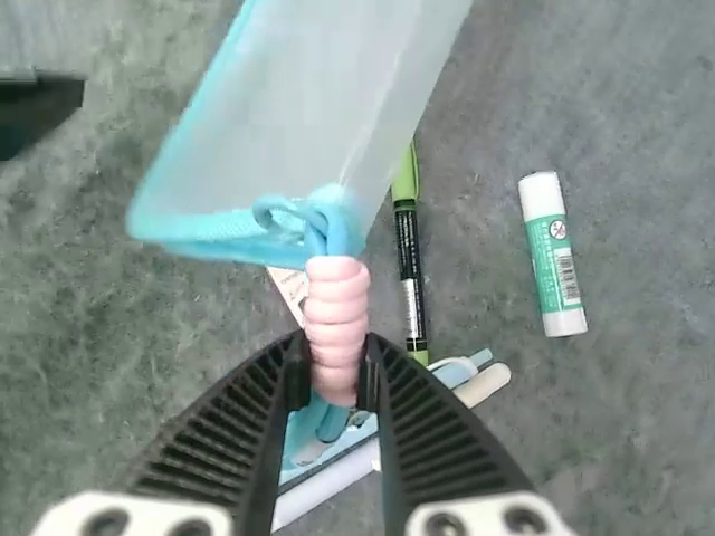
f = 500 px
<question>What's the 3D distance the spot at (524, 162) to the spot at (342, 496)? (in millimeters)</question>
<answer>198 mm</answer>
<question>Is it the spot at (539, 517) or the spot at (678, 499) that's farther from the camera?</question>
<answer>the spot at (678, 499)</answer>
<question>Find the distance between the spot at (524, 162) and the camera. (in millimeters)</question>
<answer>280 mm</answer>
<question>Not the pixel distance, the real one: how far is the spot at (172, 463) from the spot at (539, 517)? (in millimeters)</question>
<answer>59 mm</answer>
